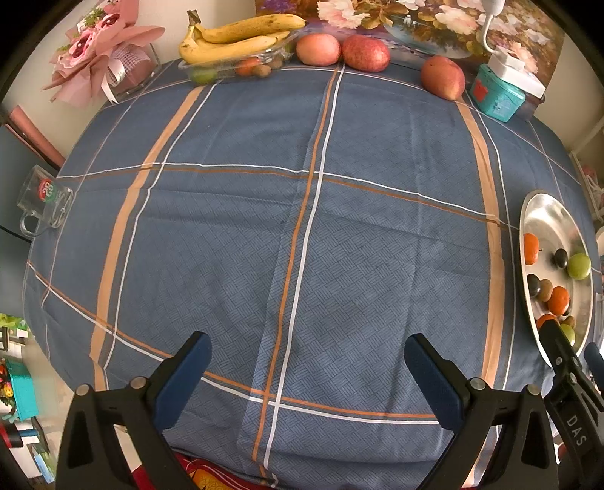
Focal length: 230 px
Q: Where along the depth axis is the spot at [217, 316], counting from the camera in cm? Number only.
A: 18.7
Q: Where along the depth axis is the spot at [301, 272], counting from the camera in cm? Number only.
A: 19.4
Q: From the camera, how far is the spot at [455, 256] in cm? Number only.
A: 19.0
Q: Let me know the depth of the spot at [479, 314]. In cm, please. Number only.
A: 17.5
